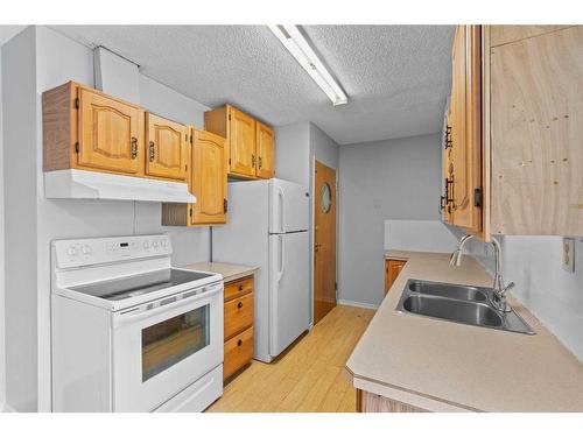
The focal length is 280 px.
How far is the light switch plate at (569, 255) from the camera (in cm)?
96.9
